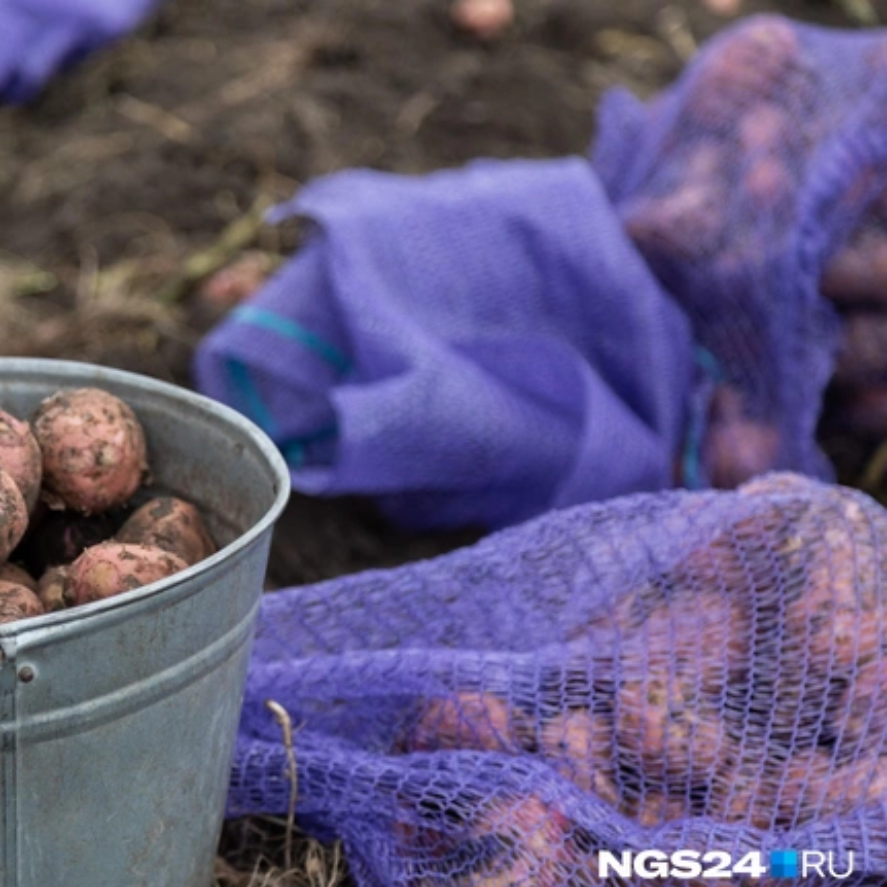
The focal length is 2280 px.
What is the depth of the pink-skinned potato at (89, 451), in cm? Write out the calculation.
Edges: (88, 387), (88, 515)
Real span ≈ 5.7 cm
Span in the image = 515 - 387 = 128 px
Distance from the camera = focal length * real span / span in the image = 2280 * 5.7 / 128 = 101.5 cm
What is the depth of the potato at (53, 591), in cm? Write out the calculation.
Edges: (53, 566), (51, 612)
Real span ≈ 2.0 cm
Span in the image = sqrt((53 - 51)^2 + (612 - 566)^2) = 46 px
Distance from the camera = focal length * real span / span in the image = 2280 * 2.0 / 46 = 99.1 cm
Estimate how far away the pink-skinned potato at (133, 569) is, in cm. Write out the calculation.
Edges: (65, 600), (186, 562)
Real span ≈ 5.4 cm
Span in the image = sqrt((186 - 65)^2 + (600 - 562)^2) = 127 px
Distance from the camera = focal length * real span / span in the image = 2280 * 5.4 / 127 = 96.9 cm
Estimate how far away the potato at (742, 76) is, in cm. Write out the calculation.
Edges: (688, 68), (796, 68)
Real span ≈ 6.8 cm
Span in the image = 796 - 688 = 108 px
Distance from the camera = focal length * real span / span in the image = 2280 * 6.8 / 108 = 143.6 cm
